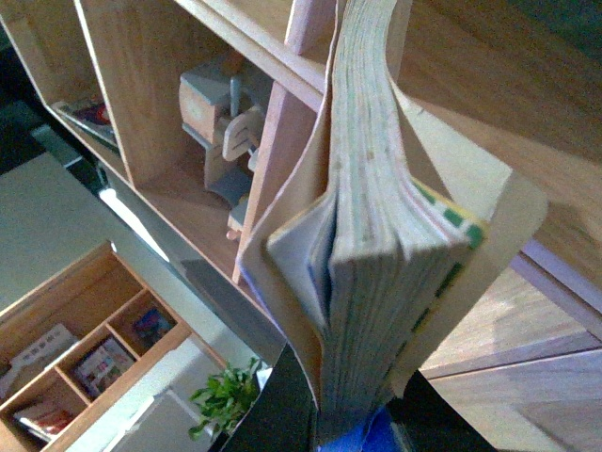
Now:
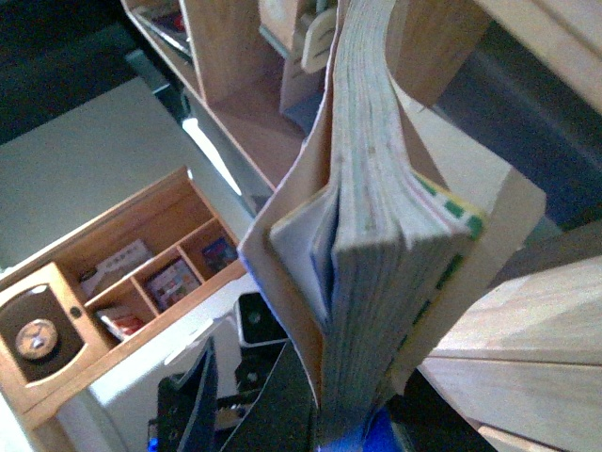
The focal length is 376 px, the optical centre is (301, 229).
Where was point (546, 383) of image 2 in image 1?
[452, 393]
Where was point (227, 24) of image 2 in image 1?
[150, 119]
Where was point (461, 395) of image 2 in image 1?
hidden
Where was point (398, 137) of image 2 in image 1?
moved
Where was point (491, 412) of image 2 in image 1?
hidden
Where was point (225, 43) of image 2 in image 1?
[149, 134]
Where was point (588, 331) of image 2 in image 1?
[469, 345]
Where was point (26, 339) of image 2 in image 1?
out of view
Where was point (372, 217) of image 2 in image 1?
moved
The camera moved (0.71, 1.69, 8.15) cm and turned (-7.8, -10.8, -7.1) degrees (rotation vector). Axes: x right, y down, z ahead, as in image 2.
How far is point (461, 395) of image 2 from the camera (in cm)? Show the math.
In image 1: hidden, so can't triangulate
Depth ≈ 62.1 cm
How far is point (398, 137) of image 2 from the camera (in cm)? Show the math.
In image 1: it moved, so can't triangulate
Depth ≈ 6.9 cm
